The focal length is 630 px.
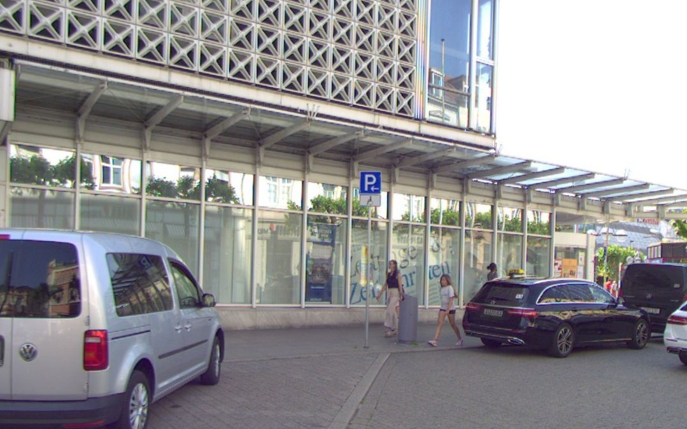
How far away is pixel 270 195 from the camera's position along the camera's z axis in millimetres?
16294

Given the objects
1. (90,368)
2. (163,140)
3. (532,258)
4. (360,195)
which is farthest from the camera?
(532,258)

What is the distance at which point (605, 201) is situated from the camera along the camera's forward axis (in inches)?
854

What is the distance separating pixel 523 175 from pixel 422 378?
10.9 metres

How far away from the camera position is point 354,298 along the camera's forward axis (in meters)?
16.9

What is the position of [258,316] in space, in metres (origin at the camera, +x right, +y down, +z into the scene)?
(-1.98, 2.26, 14.41)

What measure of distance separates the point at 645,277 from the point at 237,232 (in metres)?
10.0

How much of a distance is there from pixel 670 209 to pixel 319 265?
14.4 m

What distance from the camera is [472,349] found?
11634 millimetres

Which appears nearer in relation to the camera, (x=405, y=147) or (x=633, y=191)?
(x=405, y=147)

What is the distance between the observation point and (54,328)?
15.5ft

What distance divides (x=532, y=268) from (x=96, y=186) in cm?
1372

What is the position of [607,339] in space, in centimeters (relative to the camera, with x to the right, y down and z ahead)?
(605, 276, 1423)

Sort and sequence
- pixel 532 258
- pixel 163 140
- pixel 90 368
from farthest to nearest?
pixel 532 258 → pixel 163 140 → pixel 90 368

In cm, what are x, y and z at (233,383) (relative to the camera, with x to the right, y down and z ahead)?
(-141, 206, 782)

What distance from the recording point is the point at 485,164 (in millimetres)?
17457

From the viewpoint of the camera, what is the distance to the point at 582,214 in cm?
2265

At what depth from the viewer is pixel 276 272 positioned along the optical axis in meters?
16.3

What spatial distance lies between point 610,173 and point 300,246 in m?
9.69

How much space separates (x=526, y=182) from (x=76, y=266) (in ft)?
54.9

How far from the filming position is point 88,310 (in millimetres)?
4839

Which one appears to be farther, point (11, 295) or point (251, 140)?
point (251, 140)

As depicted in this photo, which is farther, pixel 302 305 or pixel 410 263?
pixel 410 263
